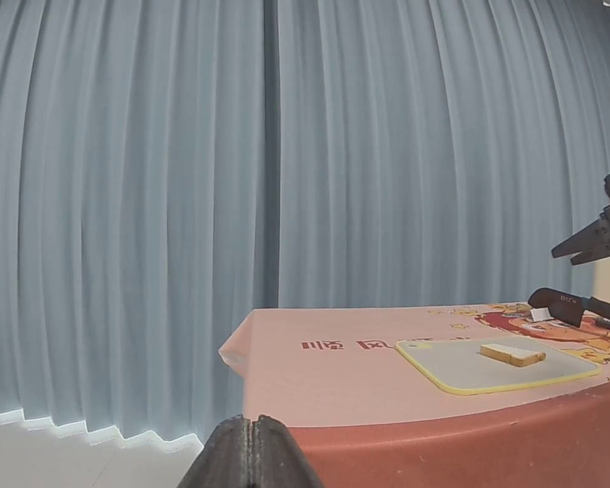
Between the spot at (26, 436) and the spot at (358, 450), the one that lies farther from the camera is the spot at (26, 436).
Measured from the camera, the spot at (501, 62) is 148 cm away.
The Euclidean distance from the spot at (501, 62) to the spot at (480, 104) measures 33 cm.
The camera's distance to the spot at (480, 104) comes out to 146 cm.
